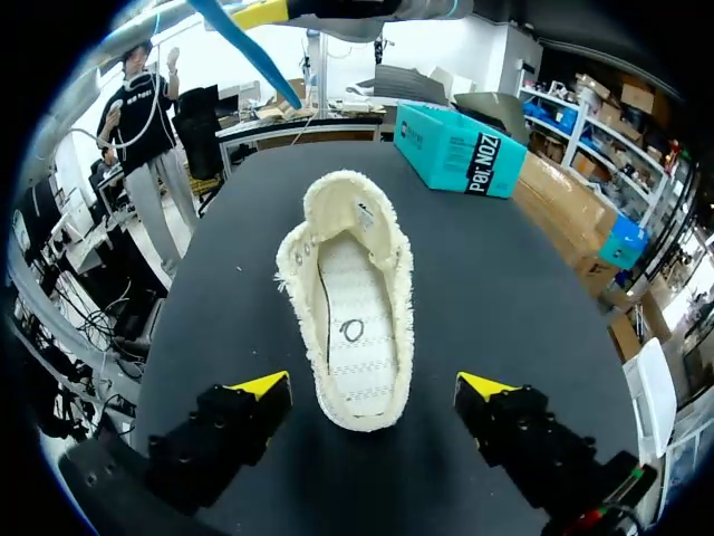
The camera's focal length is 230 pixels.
Input: Were both items moved onto the same ray from the camera without changing their distances, which would be the occluder, the white canvas sneaker or the shoebox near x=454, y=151?
Output: the white canvas sneaker
Input: If the white canvas sneaker is ranked as more distant from the camera than the shoebox, is that ranking wrong or correct?
Output: wrong
